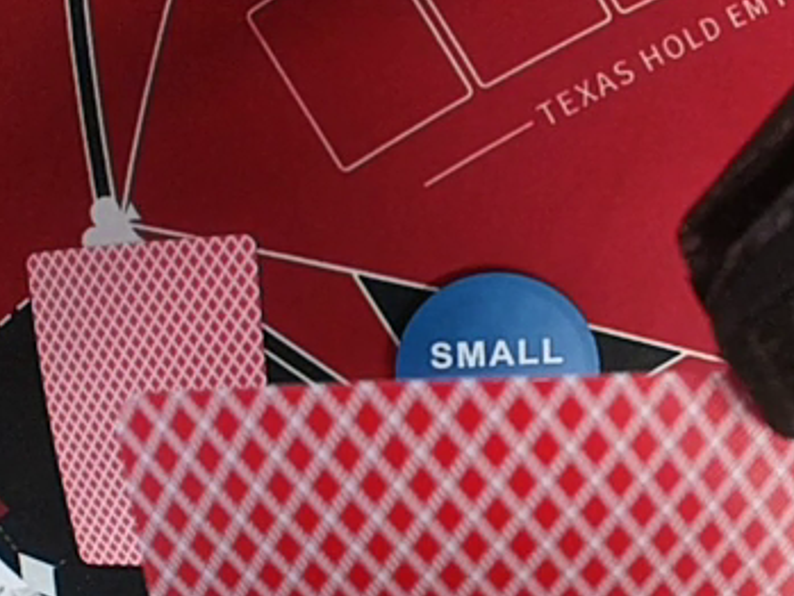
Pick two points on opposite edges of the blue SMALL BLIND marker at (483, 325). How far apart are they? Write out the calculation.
Actual size ~ 4.2 cm
Endpoints: (407, 327), (587, 323)
Size in pixels = sqrt((587 - 407)**2 + (327 - 323)**2) = 180 px
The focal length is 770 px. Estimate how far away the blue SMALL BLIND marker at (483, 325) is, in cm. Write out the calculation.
Depth = focal length * actual size / size in pixels = 770 * 4.2 / 180 = 18.0 cm
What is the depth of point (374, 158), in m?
0.169
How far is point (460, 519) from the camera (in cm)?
6.1
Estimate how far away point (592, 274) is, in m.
0.181
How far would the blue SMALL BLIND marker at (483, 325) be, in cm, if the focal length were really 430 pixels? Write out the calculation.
Depth = focal length * actual size / size in pixels = 430 * 4.2 / 180 = 10.0 cm
